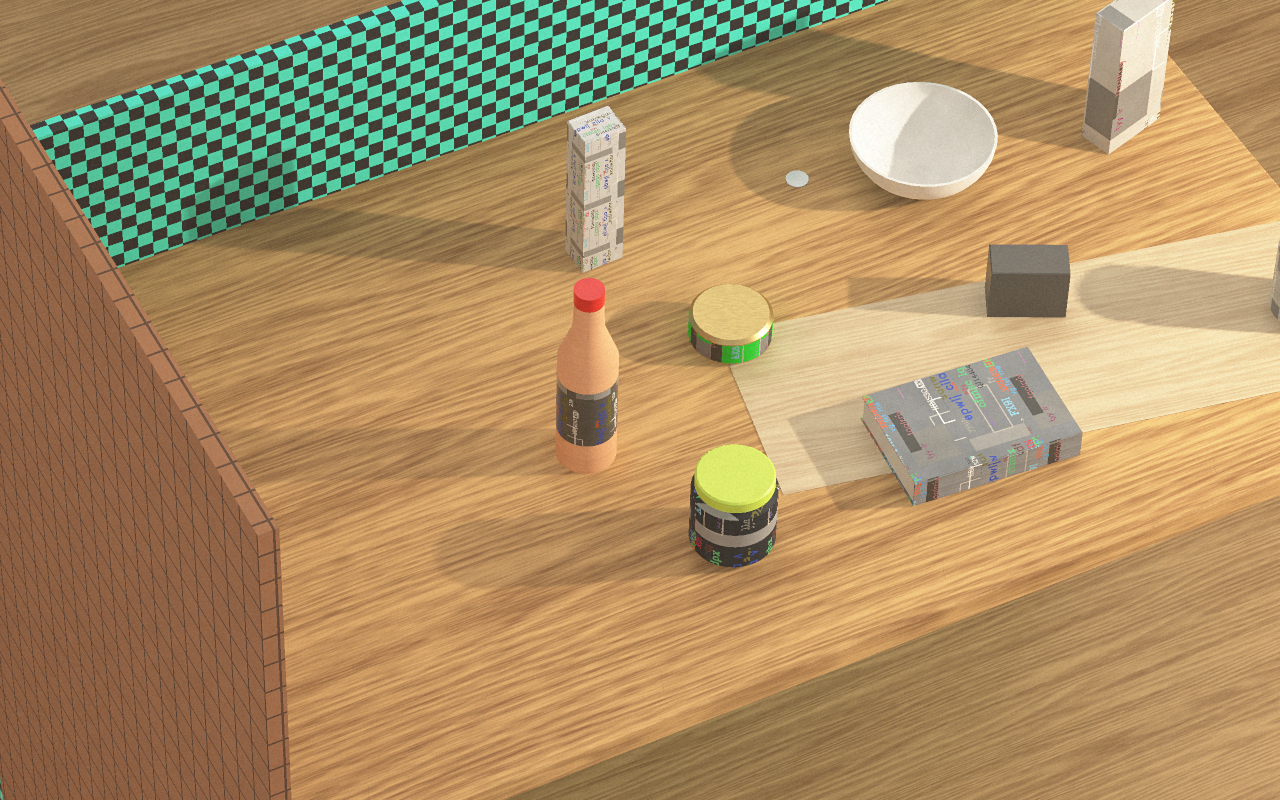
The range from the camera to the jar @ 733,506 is 4.94 metres.
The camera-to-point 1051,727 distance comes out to 6.10 metres.
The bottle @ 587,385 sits 4.99 metres from the camera.
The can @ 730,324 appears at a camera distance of 5.18 metres.
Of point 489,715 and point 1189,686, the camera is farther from point 1189,686.
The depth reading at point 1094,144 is 5.41 metres.
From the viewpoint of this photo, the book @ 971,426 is 5.10 metres away.
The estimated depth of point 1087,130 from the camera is 5.41 metres.
